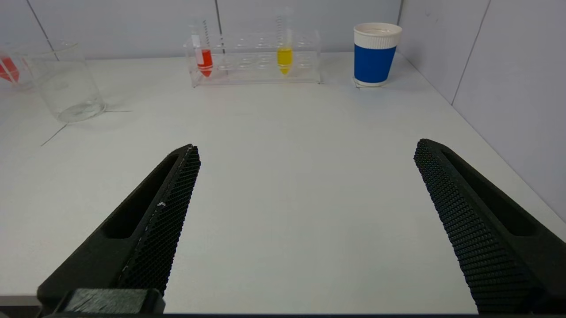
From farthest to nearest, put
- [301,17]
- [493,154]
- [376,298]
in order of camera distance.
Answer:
[301,17]
[493,154]
[376,298]

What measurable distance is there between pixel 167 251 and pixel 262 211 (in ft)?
0.650

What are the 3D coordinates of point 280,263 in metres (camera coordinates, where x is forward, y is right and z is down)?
(0.239, -0.004, 0.084)

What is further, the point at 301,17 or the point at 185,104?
the point at 301,17

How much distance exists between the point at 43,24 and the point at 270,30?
505mm

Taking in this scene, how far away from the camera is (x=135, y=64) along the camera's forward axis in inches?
25.07

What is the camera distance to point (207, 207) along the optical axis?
11.51 inches

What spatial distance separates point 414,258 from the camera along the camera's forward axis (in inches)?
9.36

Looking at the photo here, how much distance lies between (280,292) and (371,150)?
214mm

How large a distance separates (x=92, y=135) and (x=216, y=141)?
0.184 meters

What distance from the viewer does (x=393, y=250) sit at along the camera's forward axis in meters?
0.245

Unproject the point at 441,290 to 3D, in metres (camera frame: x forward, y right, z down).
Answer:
(0.216, 0.118, 0.096)

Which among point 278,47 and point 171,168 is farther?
point 278,47

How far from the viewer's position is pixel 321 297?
8.47 inches

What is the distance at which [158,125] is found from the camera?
0.424 m

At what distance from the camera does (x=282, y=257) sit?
244mm

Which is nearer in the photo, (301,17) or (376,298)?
(376,298)

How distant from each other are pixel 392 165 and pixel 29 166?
0.444 meters

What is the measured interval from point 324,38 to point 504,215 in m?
0.653

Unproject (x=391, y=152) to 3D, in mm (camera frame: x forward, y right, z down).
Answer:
(356, 131, -13)

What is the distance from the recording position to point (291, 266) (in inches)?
9.31

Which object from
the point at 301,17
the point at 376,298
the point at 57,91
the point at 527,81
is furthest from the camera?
the point at 301,17

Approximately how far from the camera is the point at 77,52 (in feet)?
1.344
